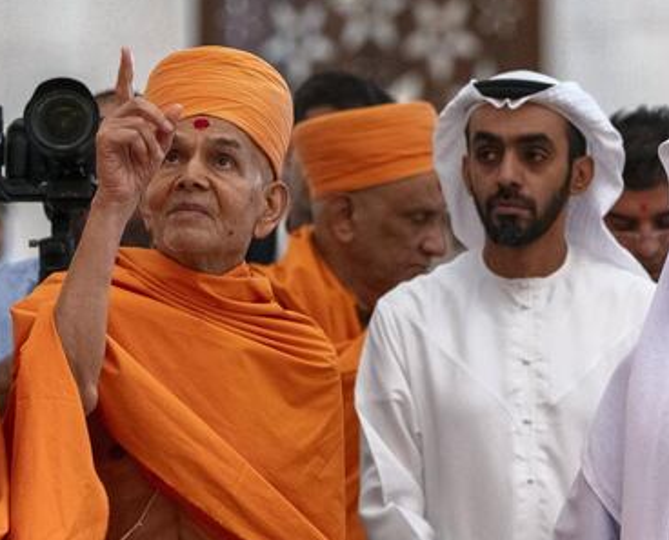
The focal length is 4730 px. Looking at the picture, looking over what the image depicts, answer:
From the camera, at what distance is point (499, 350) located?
966cm

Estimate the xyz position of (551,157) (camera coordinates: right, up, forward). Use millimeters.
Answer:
(447, 232, 9746)

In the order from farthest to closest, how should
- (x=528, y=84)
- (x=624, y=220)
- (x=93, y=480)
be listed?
(x=624, y=220)
(x=528, y=84)
(x=93, y=480)

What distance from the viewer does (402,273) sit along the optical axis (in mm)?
11055

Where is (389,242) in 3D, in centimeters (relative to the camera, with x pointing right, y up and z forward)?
(13, 6, 1106)

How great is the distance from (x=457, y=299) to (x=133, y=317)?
1850mm

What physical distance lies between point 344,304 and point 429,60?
869cm

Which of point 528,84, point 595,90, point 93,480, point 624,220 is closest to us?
point 93,480

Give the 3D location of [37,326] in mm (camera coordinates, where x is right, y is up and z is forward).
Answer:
(-480, -91, 7647)

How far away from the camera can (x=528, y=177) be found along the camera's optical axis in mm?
9690

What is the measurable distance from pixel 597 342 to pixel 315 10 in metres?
10.0

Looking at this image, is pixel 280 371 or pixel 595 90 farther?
pixel 595 90

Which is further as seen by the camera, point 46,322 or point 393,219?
point 393,219

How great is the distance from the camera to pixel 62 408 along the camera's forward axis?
7.53m

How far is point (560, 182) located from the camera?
978 centimetres

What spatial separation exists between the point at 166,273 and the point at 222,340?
18 centimetres

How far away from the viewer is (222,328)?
813 centimetres

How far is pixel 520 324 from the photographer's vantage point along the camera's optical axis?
9711 mm

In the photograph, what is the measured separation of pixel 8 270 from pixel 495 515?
1638 millimetres

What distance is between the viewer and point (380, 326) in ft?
31.7

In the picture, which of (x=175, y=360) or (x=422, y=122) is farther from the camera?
(x=422, y=122)

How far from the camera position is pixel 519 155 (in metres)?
9.72

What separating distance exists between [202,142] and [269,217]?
1.03ft
